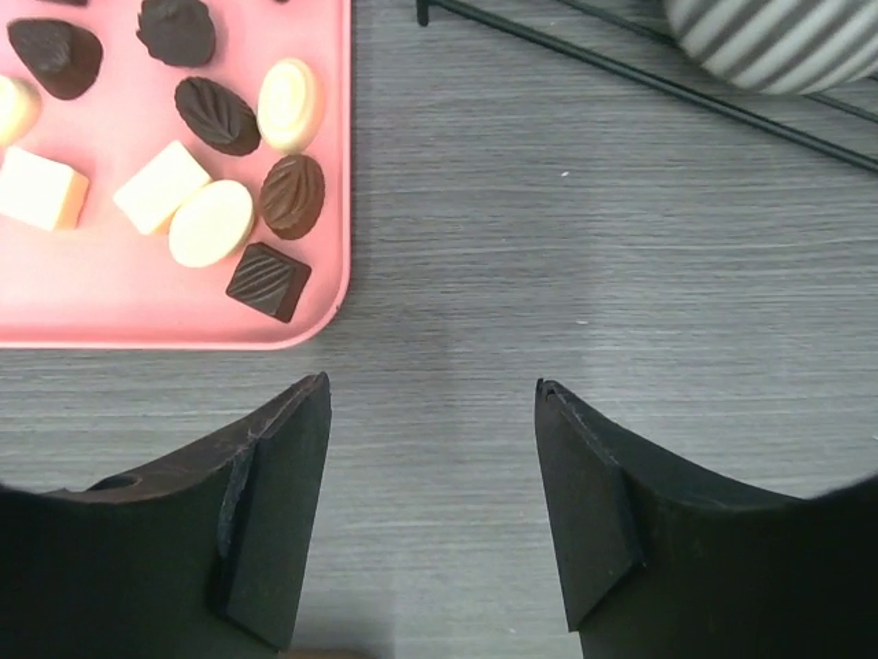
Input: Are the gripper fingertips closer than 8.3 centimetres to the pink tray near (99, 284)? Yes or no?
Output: No.
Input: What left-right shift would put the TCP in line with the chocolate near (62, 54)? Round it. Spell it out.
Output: Left: fifteen centimetres.
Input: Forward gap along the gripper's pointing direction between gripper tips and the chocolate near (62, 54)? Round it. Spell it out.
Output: Fourteen centimetres.
